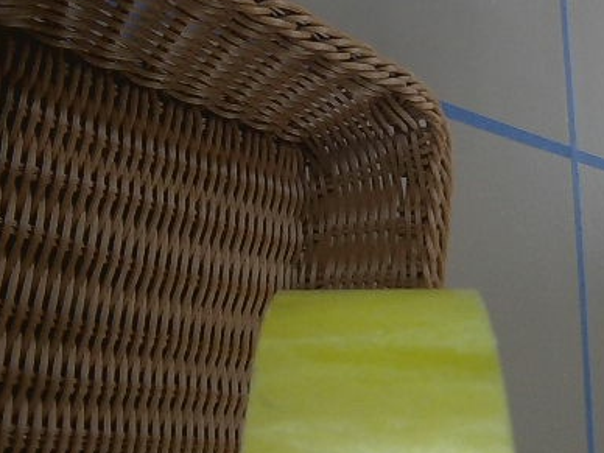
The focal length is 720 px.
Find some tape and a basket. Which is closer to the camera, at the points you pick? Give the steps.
Tape: pixel (379, 396), depth ≈ 11.9 cm
Basket: pixel (91, 140), depth ≈ 27.7 cm
Depths: 11.9 < 27.7
Closer to the camera: tape
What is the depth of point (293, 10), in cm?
28.4
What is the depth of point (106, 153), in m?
0.281
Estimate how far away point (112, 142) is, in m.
0.283
